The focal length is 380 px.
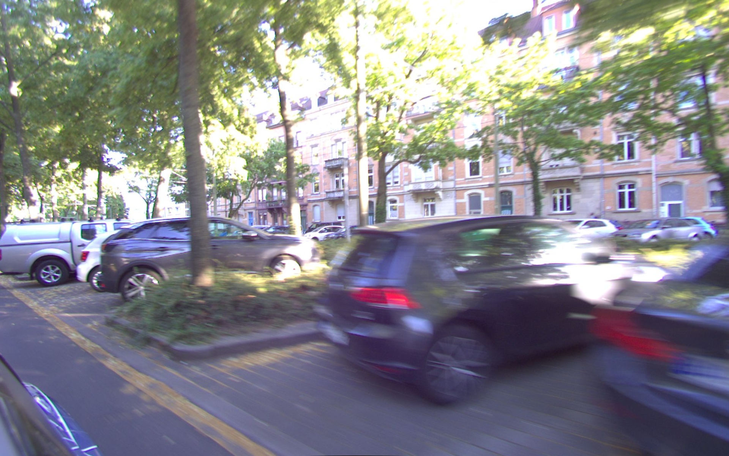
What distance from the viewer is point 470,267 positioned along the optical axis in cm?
302

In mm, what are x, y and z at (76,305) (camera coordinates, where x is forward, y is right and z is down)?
(7727, -5762, 1555)

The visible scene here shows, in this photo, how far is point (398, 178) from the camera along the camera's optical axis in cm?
4180

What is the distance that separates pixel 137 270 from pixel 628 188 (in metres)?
33.3

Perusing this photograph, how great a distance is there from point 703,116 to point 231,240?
1985 cm

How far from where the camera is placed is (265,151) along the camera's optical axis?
36.4 metres

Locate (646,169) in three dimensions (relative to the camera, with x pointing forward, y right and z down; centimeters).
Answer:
(2800, 2127, -411)

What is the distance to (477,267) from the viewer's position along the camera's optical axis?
3.03 metres

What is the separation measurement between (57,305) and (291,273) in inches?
203

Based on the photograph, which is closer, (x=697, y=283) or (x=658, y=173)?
(x=697, y=283)

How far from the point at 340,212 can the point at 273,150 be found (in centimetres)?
1228

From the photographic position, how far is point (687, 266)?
215 centimetres

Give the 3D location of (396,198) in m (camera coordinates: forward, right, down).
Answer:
(42.02, 4.19, -3.08)

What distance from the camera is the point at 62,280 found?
10.7m

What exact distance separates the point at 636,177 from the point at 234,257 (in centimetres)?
3160

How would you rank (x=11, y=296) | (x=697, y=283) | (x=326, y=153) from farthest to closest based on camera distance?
(x=326, y=153), (x=11, y=296), (x=697, y=283)

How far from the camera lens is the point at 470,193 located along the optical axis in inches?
1446

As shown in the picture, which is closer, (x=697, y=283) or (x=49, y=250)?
(x=697, y=283)

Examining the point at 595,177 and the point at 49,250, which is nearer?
the point at 49,250

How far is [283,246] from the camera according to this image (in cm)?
793

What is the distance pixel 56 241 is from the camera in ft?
35.0

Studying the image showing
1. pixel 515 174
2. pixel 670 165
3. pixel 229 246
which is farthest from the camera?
pixel 515 174

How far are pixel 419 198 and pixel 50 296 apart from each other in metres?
34.3
